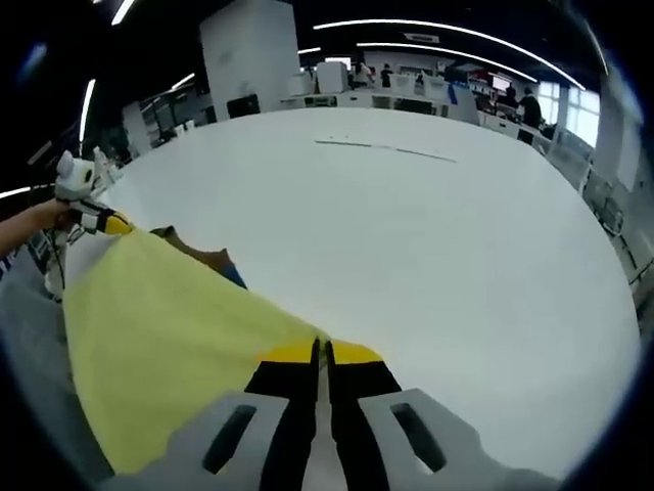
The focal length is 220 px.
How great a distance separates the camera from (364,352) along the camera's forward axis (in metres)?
0.091

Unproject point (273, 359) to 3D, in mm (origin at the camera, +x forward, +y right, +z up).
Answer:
(84, -22, -50)

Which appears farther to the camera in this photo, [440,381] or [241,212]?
[241,212]

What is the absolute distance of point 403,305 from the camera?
0.138 meters

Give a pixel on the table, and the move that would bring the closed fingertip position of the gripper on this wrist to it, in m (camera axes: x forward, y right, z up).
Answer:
(439,266), offset (0.030, 0.083, 0.038)

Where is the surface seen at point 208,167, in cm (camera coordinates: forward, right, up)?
(41.1, -25.5, 17.4)

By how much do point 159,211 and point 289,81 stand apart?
2.540 meters

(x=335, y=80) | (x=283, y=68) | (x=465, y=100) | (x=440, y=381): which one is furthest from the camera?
(x=283, y=68)

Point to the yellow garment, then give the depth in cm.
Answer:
[164, 328], 12.5 cm

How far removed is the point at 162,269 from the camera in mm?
177

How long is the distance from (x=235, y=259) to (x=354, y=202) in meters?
0.140

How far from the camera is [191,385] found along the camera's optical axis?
0.324ft

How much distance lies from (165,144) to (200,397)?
1598 millimetres

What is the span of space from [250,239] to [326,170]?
6.63 inches

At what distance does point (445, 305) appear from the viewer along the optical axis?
13.1 centimetres

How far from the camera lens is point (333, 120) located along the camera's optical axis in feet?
2.033

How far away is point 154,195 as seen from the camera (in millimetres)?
354

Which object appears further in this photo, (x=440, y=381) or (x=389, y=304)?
(x=389, y=304)

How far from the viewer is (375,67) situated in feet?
14.620
